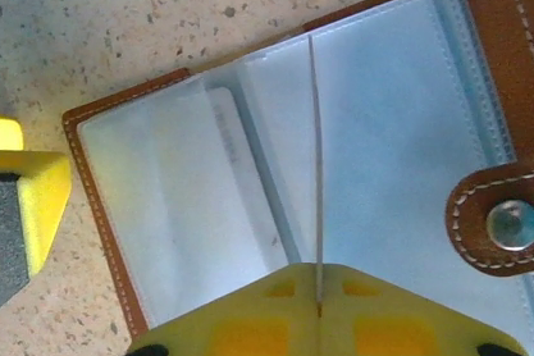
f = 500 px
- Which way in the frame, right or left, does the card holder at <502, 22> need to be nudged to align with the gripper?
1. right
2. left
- 2.
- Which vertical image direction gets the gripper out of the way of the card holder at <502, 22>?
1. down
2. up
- 1.
